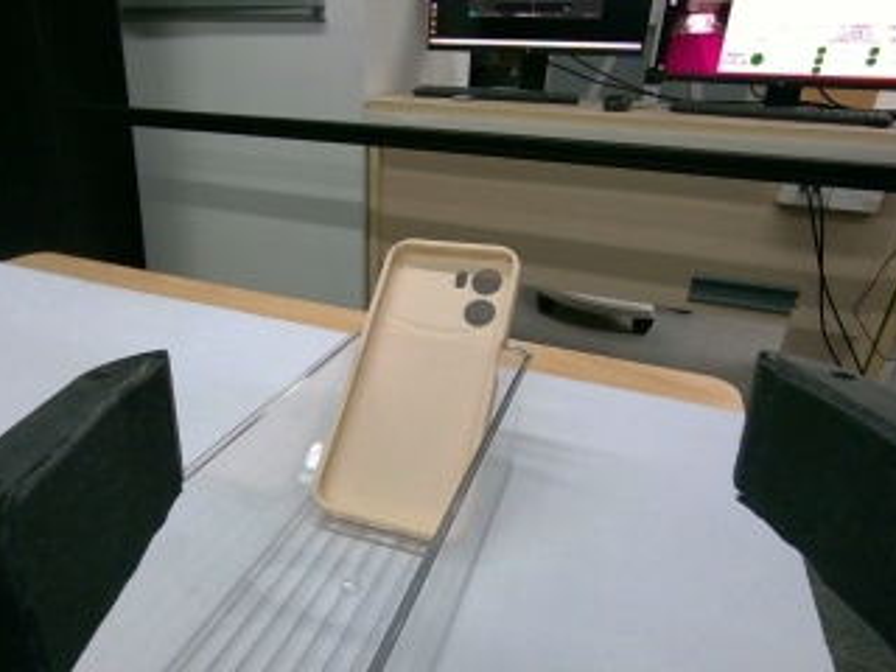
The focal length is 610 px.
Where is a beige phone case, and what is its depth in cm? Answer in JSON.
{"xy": [418, 385], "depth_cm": 32.8}
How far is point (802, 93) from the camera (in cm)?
152.8
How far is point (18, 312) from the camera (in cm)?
53.7
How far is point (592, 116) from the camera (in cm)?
131.9
